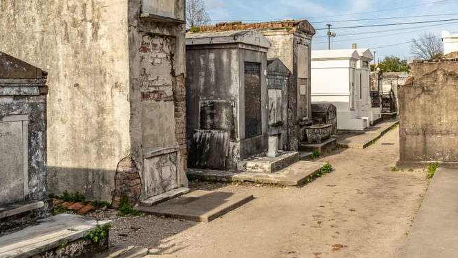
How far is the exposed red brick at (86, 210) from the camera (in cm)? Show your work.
Edges: (77, 213), (93, 205)
Physical span ~ 28.1 cm
Span in the image = sqrt((93 - 77)**2 + (213 - 205)**2) = 18 px
Focal length ~ 430 px
Distance = focal length * physical span / span in the image = 430 * 28.1 / 18 = 671.3 cm
